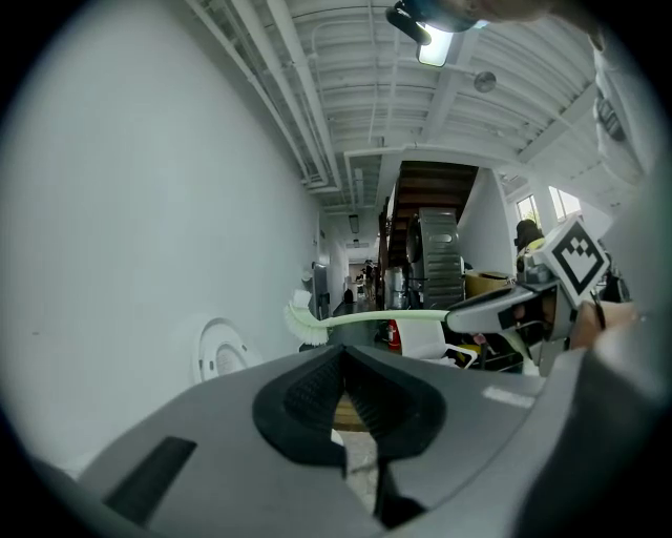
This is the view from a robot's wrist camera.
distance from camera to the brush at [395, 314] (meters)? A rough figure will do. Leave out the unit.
0.2
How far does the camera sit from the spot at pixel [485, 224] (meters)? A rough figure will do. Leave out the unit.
1.9
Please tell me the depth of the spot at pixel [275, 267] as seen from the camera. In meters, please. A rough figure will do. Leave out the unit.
1.4
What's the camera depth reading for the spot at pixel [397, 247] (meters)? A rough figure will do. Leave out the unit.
3.3
